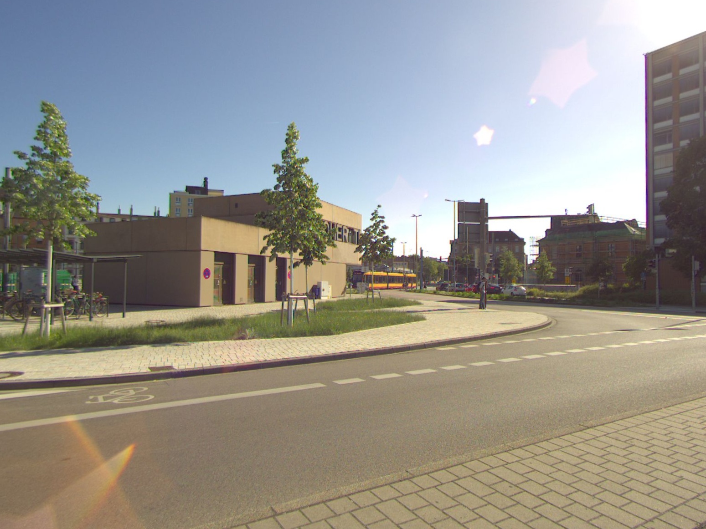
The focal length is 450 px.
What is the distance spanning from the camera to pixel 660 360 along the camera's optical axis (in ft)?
25.9

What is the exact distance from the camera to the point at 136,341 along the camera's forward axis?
416 inches

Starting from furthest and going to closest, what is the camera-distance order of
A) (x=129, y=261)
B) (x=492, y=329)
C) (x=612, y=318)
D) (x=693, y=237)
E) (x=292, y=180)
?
(x=693, y=237)
(x=129, y=261)
(x=612, y=318)
(x=292, y=180)
(x=492, y=329)

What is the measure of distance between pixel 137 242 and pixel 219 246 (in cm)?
470

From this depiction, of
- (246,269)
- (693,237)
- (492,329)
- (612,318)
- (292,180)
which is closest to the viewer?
(492,329)

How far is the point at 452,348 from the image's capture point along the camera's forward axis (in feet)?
31.5

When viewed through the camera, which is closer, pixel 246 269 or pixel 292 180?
pixel 292 180

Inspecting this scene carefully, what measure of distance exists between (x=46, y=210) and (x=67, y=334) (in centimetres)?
299

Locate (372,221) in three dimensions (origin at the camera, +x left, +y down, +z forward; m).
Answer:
(-1.13, -2.51, 26.89)

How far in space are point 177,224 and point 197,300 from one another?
13.5 feet

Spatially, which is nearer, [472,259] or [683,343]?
[683,343]

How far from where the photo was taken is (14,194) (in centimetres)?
1005

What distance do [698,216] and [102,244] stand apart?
5116cm

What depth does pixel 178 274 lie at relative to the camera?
77.0ft

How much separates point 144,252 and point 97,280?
13.2ft

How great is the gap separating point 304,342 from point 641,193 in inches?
3239

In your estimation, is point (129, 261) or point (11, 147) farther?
point (129, 261)

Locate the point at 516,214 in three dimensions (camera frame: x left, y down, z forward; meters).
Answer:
(-9.78, -2.90, 27.13)

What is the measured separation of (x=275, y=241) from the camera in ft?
43.9

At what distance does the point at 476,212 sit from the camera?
26.5 meters

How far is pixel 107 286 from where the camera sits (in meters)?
25.6

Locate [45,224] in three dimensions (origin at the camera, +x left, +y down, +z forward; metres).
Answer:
(8.11, -1.01, 11.63)

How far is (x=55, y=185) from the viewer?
1121 centimetres
